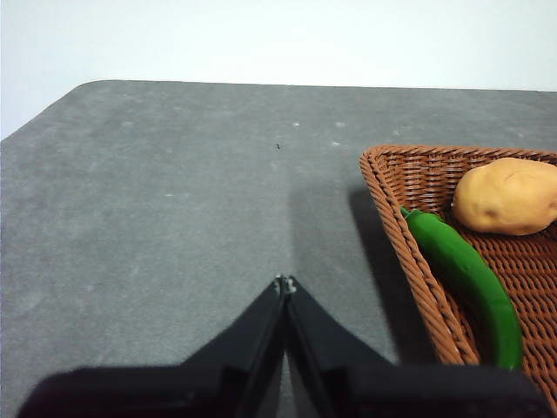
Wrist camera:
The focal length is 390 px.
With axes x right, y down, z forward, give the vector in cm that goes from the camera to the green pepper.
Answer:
(11.6, 3.4, 27.4)
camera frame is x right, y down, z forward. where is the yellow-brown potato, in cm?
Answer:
(17.2, -1.0, 30.9)
